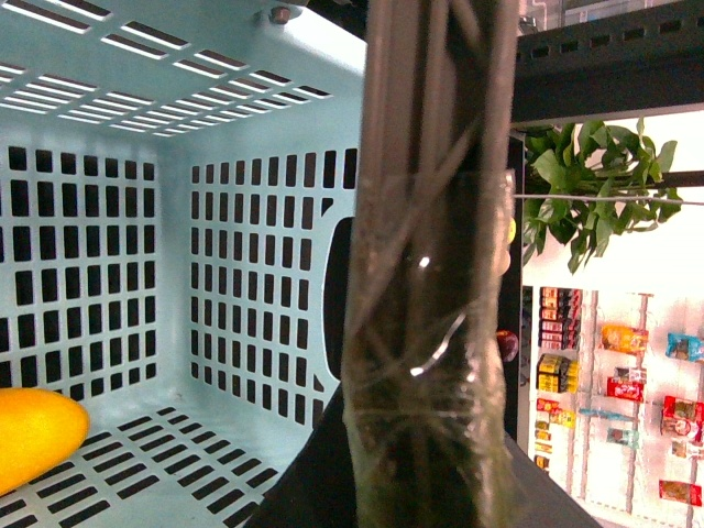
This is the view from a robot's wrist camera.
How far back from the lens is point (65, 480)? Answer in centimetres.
26.5 centimetres
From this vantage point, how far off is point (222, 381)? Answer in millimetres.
352 millimetres
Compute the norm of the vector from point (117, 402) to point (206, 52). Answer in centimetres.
27.4 centimetres
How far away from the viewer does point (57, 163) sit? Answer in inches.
11.0 inches
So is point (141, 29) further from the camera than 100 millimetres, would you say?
yes
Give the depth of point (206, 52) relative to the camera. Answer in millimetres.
178 millimetres
